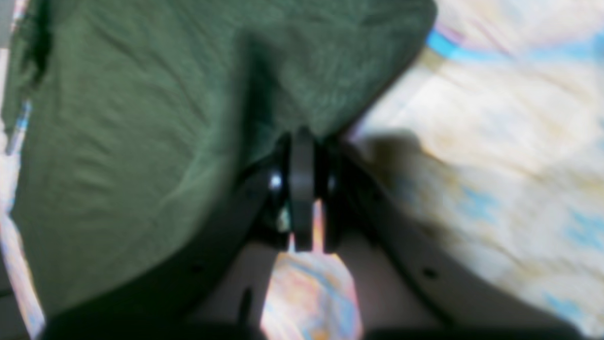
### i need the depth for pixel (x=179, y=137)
0.177 metres

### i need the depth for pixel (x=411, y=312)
0.055 metres

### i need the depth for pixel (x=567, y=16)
0.078 metres

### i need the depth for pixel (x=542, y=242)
0.086 metres

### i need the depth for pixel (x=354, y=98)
0.109 metres

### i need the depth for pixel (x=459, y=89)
0.096 metres

